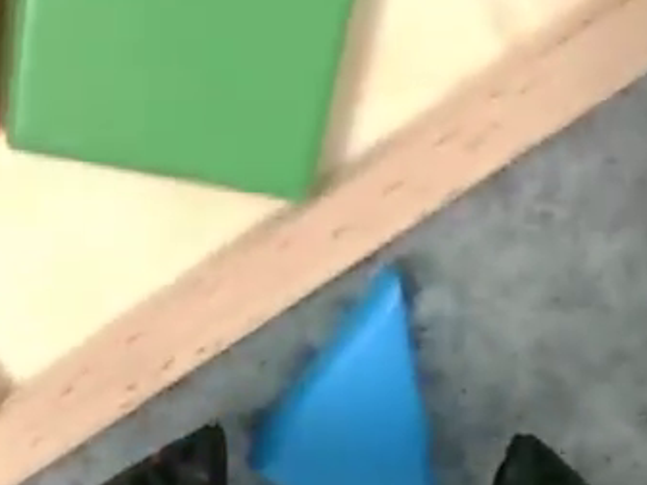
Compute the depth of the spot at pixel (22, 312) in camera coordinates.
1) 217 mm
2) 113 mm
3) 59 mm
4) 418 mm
2

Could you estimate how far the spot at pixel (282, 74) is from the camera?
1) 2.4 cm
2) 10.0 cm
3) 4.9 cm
2

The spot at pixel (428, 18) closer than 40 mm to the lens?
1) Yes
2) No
2

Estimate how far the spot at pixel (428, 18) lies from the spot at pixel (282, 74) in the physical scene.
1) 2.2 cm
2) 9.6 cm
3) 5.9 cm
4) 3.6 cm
1

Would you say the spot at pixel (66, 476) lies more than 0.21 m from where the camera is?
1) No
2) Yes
1

